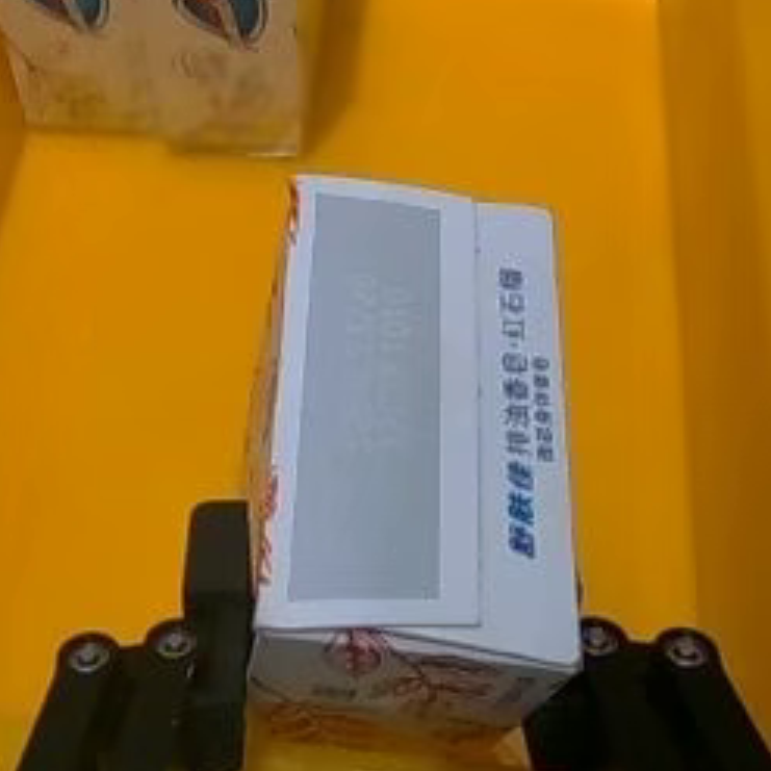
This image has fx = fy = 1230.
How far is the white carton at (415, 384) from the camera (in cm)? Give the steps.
Physical span ~ 6.7 cm
Edges: (415, 191), (415, 728)
Span in the image = 728 - 191 = 537 px
Distance = focal length * physical span / span in the image = 1230 * 6.7 / 537 = 15.3 cm
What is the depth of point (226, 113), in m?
0.284
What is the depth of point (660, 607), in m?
0.232
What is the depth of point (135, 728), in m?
0.138
